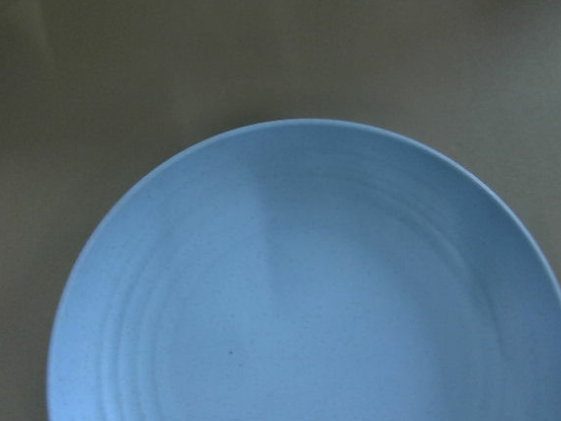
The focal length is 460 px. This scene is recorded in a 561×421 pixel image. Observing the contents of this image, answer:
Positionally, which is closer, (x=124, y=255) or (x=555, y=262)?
(x=124, y=255)

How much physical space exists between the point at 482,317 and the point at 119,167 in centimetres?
19.2

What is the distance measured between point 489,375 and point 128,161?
20.4cm

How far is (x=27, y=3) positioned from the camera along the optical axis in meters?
0.237

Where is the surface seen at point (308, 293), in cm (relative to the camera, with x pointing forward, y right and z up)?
(22.3, 1.4, -4.0)

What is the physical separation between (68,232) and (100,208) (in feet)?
0.064

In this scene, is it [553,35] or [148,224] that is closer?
[148,224]

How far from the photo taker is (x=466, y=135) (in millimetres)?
234

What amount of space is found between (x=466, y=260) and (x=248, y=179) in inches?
4.35

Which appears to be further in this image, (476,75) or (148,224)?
(476,75)

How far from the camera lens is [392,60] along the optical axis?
0.237 m

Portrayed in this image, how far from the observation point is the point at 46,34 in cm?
23.5

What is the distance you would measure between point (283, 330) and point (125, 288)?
0.077 metres

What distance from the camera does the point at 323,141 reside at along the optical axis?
0.695ft

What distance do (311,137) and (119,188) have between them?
9.9 cm

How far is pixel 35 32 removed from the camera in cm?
23.5

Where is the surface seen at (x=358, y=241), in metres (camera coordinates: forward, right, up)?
(0.225, 0.038, -0.015)

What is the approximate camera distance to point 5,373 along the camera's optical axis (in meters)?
0.220

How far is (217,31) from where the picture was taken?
0.777 ft

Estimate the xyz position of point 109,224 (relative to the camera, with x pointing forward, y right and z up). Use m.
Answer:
(0.197, -0.074, -0.006)

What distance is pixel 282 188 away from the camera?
222 mm
